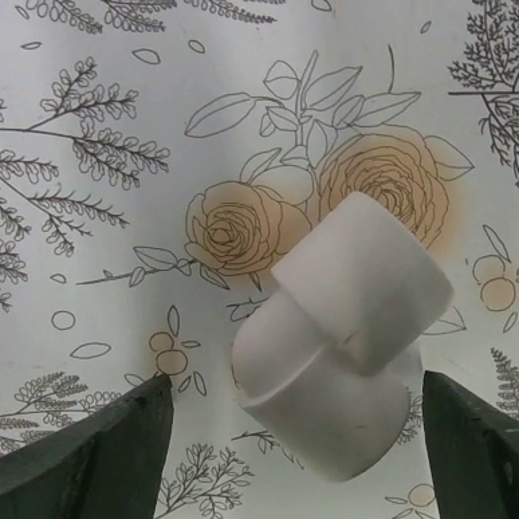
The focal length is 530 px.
To get the stubby white cylindrical fitting at (362, 275) centred in the shot as soon as possible, should the camera turn right or left?
=> right
From the point of view of a person staring straight into this camera, is the stubby white cylindrical fitting at (362, 275) toward their left or right?
=> left
